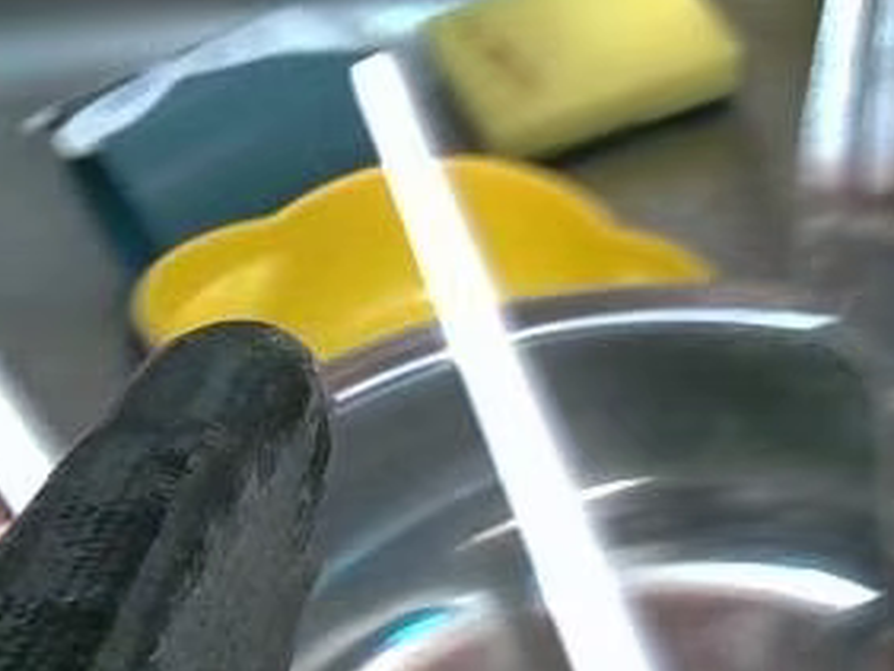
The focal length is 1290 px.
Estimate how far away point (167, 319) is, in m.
0.33
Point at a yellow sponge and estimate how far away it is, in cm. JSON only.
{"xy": [609, 42], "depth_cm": 44.2}
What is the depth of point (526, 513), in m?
0.13
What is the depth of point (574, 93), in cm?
43.2
